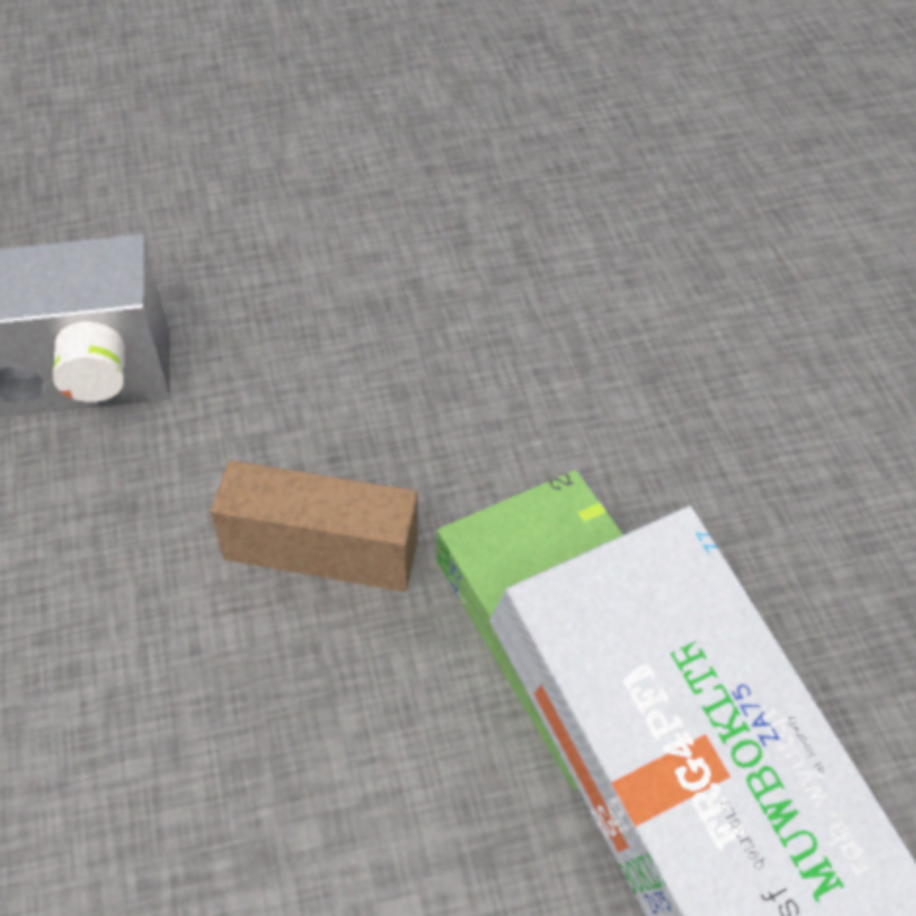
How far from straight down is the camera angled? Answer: 36 degrees.
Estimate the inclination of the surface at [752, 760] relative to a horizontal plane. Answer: 12 degrees.
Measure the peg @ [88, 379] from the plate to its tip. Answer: 18 mm.
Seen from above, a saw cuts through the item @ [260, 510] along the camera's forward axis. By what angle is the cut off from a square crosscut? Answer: 10 degrees.
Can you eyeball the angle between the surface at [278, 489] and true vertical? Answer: 90 degrees.
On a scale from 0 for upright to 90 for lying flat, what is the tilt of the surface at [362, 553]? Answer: 0 degrees.
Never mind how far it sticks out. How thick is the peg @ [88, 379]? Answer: 26 mm.
